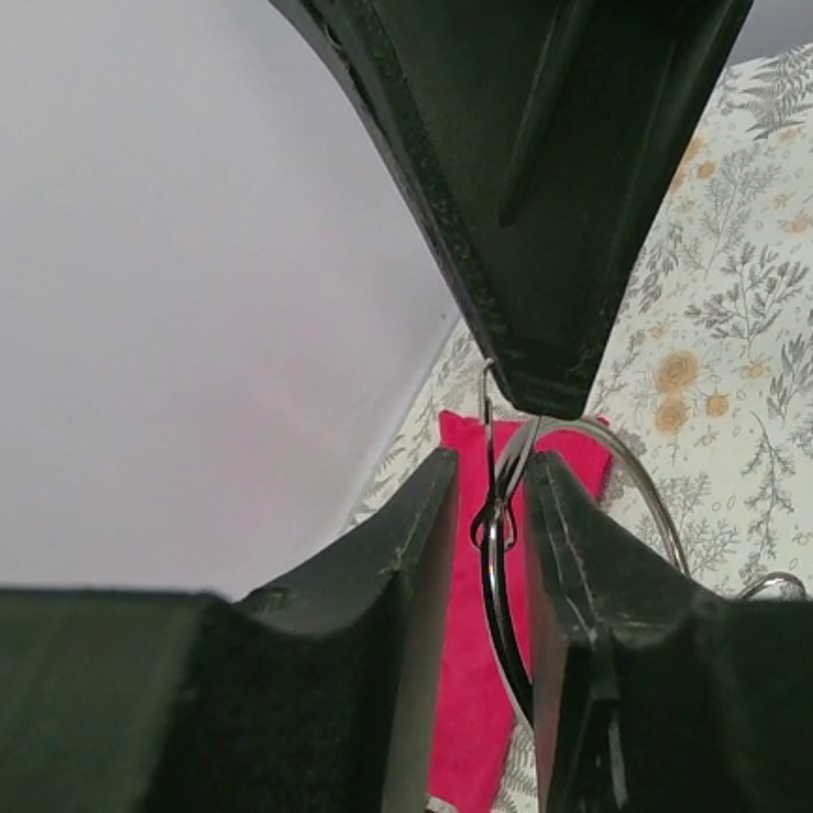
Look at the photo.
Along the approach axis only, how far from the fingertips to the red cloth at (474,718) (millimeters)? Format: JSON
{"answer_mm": 63}

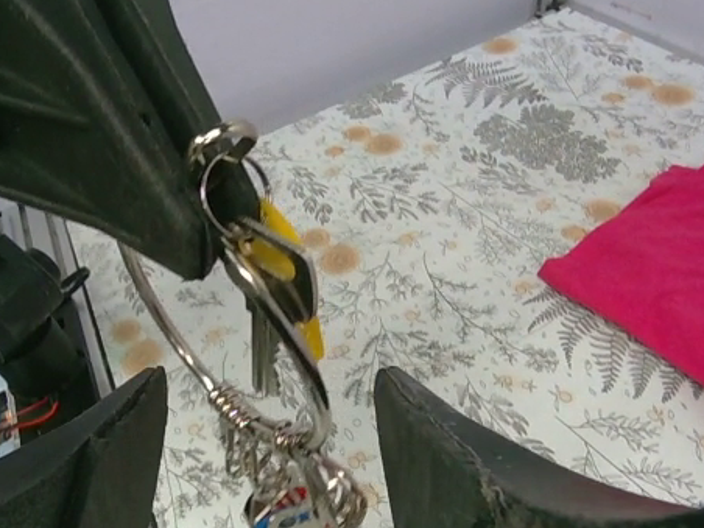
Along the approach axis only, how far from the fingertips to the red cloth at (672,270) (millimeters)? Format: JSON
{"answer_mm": 238}

